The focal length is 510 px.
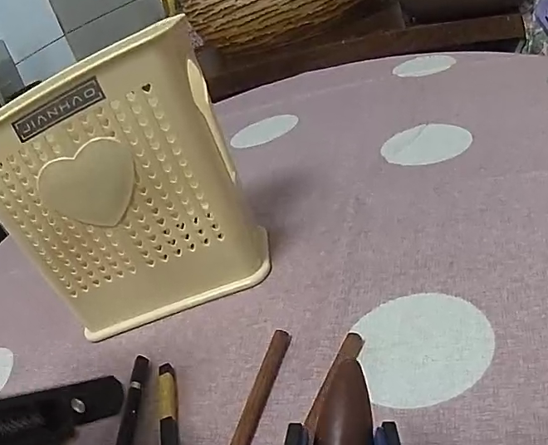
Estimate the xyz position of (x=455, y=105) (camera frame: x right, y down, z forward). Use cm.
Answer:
(15.4, -10.7, 42.0)

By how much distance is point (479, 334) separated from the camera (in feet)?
0.687

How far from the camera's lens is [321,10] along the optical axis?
2.606 feet

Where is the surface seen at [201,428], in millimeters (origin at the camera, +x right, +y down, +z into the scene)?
(-36, 94, 223)

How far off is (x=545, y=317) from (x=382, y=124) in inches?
10.39

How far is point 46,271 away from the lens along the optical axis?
0.942ft

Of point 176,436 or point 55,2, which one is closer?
point 176,436

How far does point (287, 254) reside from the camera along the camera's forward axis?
31.5 centimetres

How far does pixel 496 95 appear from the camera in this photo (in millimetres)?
412

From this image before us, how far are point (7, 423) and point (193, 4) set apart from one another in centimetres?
83.7

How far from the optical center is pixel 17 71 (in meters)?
0.981

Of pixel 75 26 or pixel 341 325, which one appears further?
pixel 75 26

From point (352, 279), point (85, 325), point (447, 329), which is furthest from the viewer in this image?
point (85, 325)

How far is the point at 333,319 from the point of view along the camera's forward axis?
25.2 centimetres

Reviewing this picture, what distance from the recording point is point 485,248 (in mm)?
254

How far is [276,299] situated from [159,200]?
84 millimetres

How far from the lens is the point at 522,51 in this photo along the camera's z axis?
66.5 centimetres

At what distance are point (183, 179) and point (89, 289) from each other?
96mm

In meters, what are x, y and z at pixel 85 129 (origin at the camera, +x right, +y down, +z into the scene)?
(-0.095, -0.049, 0.243)

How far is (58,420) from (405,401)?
0.135 meters

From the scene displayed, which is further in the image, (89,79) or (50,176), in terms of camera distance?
(50,176)

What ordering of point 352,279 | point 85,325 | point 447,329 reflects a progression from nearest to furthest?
1. point 447,329
2. point 352,279
3. point 85,325

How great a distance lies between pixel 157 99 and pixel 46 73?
0.889 metres
